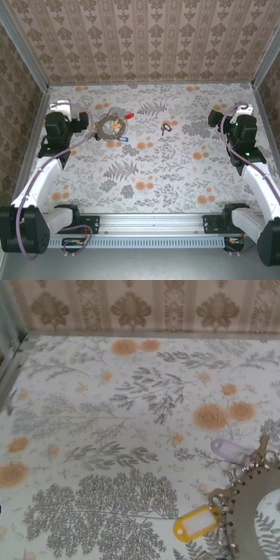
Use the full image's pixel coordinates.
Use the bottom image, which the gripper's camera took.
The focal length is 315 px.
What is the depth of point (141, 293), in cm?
50.2
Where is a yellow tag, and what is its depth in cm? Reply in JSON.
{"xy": [196, 522], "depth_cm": 30.4}
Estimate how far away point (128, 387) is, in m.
0.435
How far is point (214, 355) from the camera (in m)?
0.470
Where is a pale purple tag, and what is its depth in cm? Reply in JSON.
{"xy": [232, 450], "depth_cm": 35.3}
